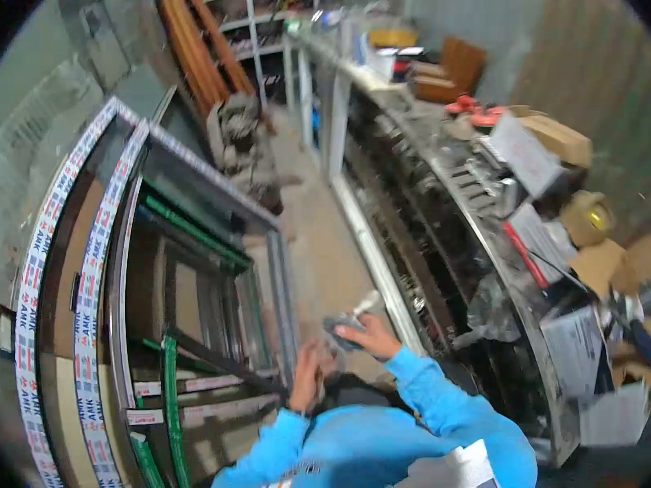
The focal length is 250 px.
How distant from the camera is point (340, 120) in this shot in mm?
1350

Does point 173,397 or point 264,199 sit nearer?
point 173,397

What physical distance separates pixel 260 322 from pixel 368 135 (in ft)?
3.944

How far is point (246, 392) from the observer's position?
105.5 centimetres

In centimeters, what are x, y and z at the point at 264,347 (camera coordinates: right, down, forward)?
(-34.1, 57.1, 127.6)

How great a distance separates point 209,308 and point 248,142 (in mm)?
1064

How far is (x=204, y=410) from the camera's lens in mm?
590

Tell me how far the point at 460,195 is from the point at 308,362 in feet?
1.832

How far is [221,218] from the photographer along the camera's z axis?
1223mm

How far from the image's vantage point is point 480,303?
65.2 centimetres

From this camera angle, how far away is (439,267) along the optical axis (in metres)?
0.912

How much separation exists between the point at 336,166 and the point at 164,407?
1643mm

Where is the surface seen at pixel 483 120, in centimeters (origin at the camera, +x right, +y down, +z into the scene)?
(50.4, -40.7, 61.8)

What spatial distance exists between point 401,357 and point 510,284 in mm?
331

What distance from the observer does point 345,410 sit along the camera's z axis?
51.9 cm

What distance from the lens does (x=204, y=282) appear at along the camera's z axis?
1570 millimetres

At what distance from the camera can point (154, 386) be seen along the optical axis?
1.552 feet

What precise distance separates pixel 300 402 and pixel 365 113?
1280mm

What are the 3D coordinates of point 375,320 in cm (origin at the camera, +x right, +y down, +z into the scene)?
(9.7, 15.1, 46.9)
